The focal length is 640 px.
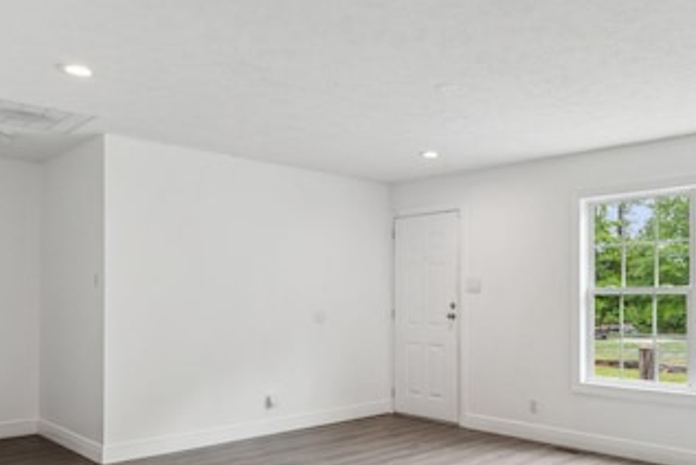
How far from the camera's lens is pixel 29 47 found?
354cm

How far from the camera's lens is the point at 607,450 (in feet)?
15.4

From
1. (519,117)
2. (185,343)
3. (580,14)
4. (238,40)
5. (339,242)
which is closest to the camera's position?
(580,14)

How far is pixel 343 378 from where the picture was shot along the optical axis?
6.45 meters

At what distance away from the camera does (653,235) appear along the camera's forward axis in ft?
15.5

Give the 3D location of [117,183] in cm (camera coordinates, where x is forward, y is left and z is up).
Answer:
(533, 169, 34)

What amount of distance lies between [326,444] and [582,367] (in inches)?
89.5

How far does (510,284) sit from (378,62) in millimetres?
2934

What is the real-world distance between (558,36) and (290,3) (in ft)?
3.91

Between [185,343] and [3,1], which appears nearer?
[3,1]

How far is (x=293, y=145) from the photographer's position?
5398 millimetres

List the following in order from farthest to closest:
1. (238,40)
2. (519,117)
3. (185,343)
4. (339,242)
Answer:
(339,242) → (185,343) → (519,117) → (238,40)

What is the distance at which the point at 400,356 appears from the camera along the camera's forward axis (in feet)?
22.1

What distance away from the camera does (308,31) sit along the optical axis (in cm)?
310

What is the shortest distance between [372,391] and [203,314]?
2027 millimetres

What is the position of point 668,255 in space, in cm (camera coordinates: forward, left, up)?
(460, -248, -17)

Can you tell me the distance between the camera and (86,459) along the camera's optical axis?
5.24 m

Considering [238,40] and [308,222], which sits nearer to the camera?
[238,40]

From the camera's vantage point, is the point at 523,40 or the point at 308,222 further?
the point at 308,222

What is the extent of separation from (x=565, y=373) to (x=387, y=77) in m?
2.96

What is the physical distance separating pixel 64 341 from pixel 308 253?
2182 millimetres

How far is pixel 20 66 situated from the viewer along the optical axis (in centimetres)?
385

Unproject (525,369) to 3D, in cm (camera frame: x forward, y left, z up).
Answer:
(543, -159, -123)
